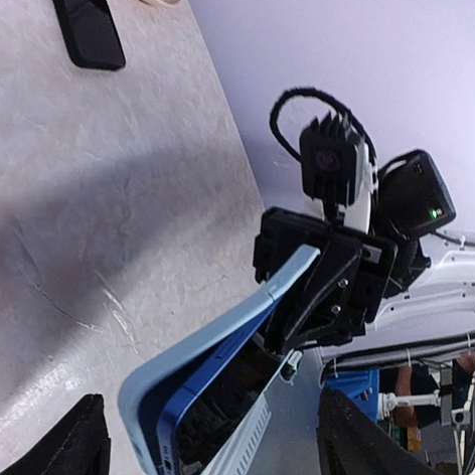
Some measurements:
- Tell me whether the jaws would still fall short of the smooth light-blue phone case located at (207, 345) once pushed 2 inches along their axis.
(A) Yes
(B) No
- (B) No
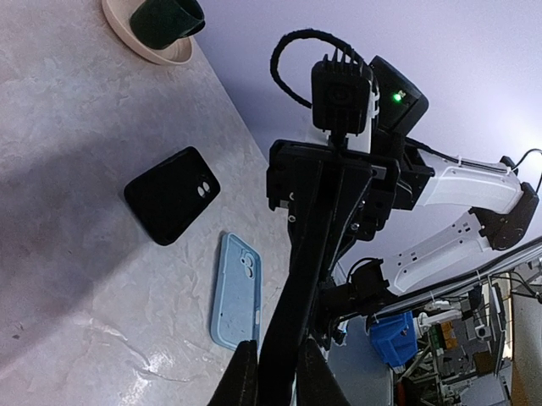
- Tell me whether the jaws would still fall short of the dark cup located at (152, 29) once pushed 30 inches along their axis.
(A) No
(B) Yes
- (A) No
